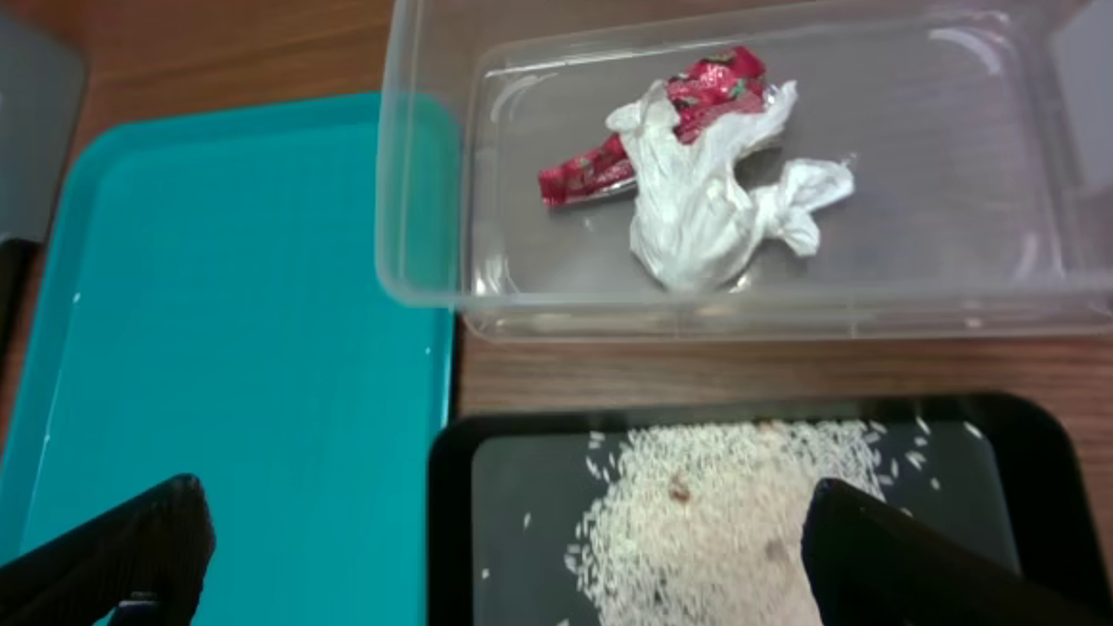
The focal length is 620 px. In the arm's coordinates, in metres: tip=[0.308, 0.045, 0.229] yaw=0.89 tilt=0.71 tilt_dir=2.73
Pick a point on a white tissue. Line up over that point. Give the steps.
White tissue: pixel (704, 221)
Where the gripper would land: (611, 464)
Error right in the image ≈ 0.049 m
Error up in the image ≈ 0.108 m
Image right, in the arm's axes = (cos(yaw), sin(yaw)) = (cos(0.89), sin(0.89)) = (0.629, 0.777)
Image up, in the arm's axes = (-sin(yaw), cos(yaw)) = (-0.777, 0.629)
Move = error right * image right + error up * image up = 0.049 * (0.629, 0.777) + 0.108 * (-0.777, 0.629) = (-0.053, 0.106) m
Target = tip + move = (0.308, 0.045) + (-0.053, 0.106) = (0.255, 0.151) m
Distance to move = sqrt((-0.053)^2 + 0.106^2) = 0.119 m
Lined up already (within 0.02 m)? 0.119 >= 0.02, so no
